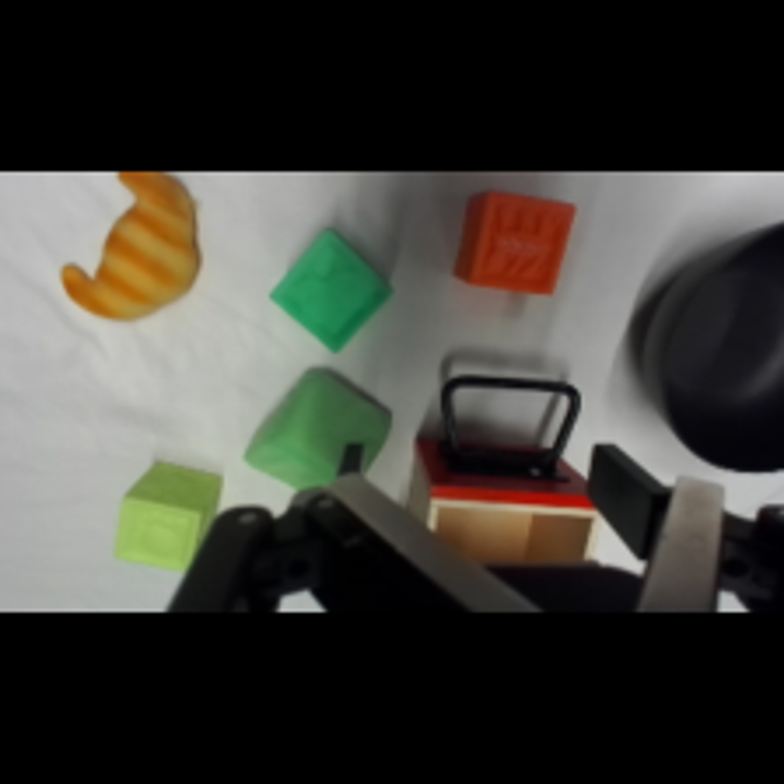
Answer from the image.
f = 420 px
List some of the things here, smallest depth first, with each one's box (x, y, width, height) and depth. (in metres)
orange block: [455, 192, 123, 102]; 0.263 m
green block: [273, 231, 119, 123]; 0.267 m
toy croissant: [63, 172, 137, 150]; 0.279 m
lime green block: [245, 371, 147, 119]; 0.312 m
lime green block: [116, 462, 108, 112]; 0.312 m
black bowl: [644, 224, 140, 248]; 0.336 m
red wooden box: [410, 441, 192, 126]; 0.376 m

